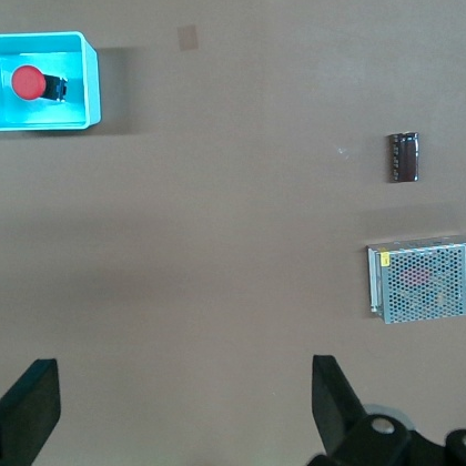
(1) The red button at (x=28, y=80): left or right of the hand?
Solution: The red button at (x=28, y=80)? left.
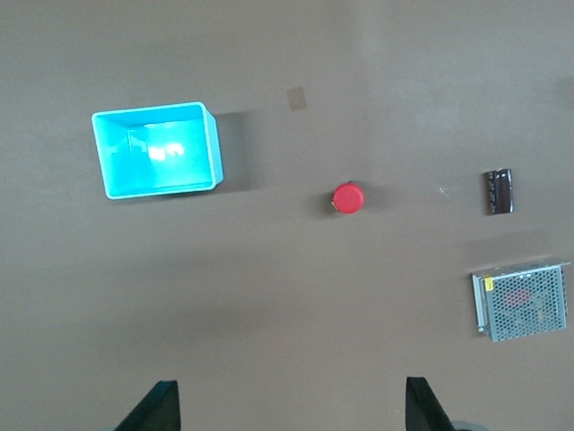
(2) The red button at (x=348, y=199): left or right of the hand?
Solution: The red button at (x=348, y=199)? right.
